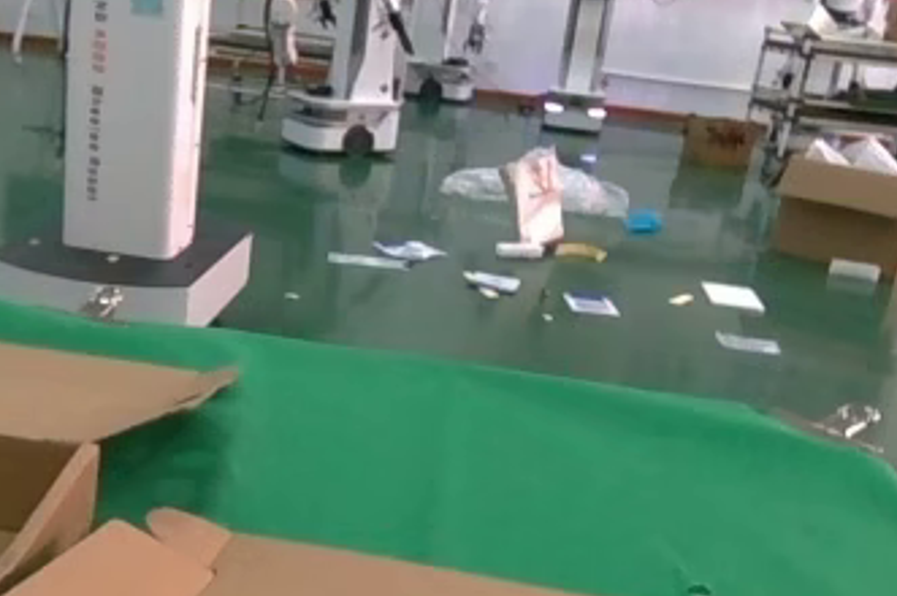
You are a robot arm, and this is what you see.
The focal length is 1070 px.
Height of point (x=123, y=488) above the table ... 0.0 centimetres
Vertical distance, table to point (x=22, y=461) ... 3.6 centimetres
